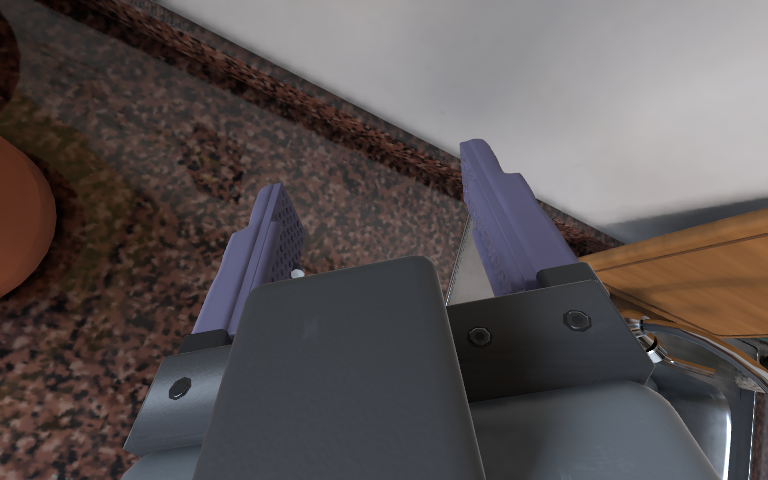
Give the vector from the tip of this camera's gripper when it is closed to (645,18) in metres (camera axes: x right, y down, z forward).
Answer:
(0.194, -0.139, 0.106)

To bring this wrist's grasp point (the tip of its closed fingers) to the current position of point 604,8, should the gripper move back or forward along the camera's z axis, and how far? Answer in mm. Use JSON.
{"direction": "forward", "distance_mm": 108}

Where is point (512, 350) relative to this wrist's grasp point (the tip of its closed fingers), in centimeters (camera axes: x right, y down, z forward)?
(2.6, 4.1, -9.2)

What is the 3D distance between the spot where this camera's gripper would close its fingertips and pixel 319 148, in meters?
0.380

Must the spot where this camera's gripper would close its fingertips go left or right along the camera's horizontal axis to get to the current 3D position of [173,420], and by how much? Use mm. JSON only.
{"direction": "left", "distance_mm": 37}

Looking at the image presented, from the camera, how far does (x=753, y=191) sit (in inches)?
15.95

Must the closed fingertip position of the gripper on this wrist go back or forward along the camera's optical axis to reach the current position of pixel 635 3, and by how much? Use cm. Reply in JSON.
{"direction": "forward", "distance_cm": 9.8}

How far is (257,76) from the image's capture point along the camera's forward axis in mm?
457

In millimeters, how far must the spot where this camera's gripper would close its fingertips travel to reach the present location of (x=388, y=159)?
403

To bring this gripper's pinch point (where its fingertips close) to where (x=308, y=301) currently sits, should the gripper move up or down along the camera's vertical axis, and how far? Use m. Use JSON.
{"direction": "down", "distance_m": 0.031}

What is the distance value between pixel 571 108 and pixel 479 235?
1.026ft

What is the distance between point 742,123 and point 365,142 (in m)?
0.411

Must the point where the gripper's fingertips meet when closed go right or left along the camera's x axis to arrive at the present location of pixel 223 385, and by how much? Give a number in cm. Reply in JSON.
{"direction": "left", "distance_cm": 1.7}

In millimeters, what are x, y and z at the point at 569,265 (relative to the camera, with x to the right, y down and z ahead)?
(44, 6, 86)

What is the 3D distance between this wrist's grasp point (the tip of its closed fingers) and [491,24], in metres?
0.239

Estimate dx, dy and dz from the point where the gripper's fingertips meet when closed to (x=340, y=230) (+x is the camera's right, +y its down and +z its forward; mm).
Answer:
(-58, 8, 352)

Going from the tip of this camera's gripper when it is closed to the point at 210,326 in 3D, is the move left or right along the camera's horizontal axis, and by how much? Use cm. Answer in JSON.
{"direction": "left", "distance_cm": 4.3}

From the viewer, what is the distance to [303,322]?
51mm

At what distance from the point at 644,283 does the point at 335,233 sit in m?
0.515

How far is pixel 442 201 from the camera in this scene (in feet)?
1.878
